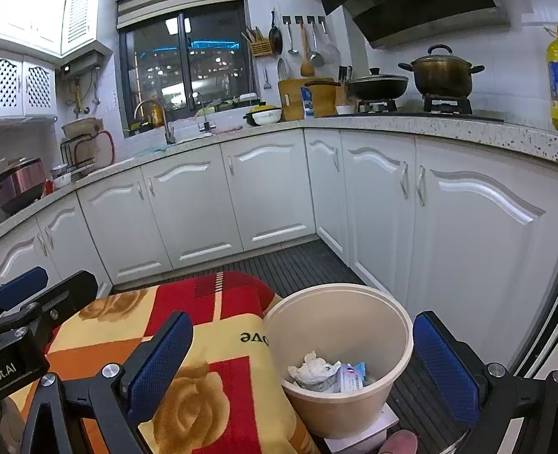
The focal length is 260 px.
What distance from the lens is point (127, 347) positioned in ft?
1.11

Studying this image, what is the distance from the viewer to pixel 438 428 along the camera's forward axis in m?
0.47

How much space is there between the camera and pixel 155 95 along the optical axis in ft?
5.67

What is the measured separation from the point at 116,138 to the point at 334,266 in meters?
1.79

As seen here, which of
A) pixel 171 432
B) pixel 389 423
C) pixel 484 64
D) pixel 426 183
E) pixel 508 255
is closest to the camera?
pixel 171 432

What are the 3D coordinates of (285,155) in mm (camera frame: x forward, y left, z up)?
(1448, -33, 405)

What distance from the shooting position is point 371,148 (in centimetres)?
80.8

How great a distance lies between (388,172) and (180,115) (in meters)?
1.70

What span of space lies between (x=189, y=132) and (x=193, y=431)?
1808 millimetres

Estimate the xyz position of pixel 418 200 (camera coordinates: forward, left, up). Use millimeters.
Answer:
(643, -377, 76)

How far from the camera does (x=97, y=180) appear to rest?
4.011ft

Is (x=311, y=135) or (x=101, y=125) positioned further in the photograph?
(x=101, y=125)

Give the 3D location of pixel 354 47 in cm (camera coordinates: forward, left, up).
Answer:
(140.0, -47.2, 120.2)

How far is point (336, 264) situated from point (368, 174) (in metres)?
0.64

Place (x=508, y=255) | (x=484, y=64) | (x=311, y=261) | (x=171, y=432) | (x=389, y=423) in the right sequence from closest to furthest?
(x=171, y=432) < (x=508, y=255) < (x=389, y=423) < (x=484, y=64) < (x=311, y=261)

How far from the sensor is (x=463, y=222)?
49.0 cm

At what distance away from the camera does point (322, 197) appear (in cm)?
140.0

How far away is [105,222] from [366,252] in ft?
4.67

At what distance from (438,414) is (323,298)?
544 mm

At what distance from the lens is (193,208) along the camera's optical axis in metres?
1.43

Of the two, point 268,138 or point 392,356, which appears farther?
point 268,138

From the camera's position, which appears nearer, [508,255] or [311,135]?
[508,255]

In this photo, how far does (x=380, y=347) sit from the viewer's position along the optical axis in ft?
1.62
